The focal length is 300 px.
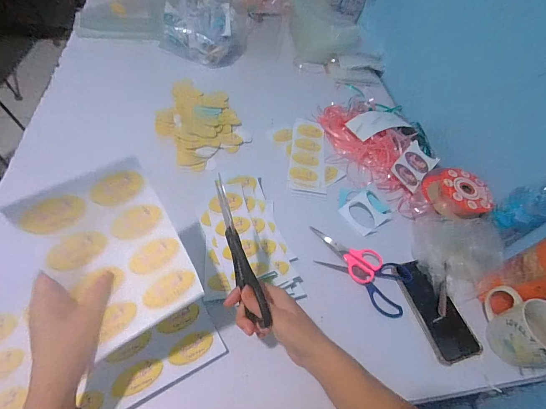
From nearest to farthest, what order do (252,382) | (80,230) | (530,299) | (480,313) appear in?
1. (80,230)
2. (252,382)
3. (530,299)
4. (480,313)

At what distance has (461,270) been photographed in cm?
54.2

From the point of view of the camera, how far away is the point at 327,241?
0.56 meters

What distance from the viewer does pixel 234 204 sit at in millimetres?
563

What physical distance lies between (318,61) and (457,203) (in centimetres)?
63.9

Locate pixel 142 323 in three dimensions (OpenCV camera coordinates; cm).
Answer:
(-14.8, 13.5, 34.0)

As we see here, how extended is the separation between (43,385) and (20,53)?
2.31 meters

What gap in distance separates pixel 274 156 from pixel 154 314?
0.44 m

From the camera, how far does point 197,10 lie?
2.811 feet

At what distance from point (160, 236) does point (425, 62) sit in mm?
858

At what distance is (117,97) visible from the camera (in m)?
0.73

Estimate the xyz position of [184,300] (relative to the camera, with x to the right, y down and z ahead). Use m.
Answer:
(-0.104, 0.113, 0.351)

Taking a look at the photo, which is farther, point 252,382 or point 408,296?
point 408,296

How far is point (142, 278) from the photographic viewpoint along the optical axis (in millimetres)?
369

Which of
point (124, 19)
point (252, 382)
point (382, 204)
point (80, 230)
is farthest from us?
point (124, 19)

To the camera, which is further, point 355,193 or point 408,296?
point 355,193

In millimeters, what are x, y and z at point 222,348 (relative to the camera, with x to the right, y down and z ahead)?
(-72, 204, 426)

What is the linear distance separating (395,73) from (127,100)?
2.586 feet

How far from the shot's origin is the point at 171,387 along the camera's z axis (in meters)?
0.39

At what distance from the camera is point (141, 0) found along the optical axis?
1.02 metres

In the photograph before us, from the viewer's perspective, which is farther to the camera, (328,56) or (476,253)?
(328,56)

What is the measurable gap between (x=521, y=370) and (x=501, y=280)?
0.13 meters

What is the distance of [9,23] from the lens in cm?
173.6
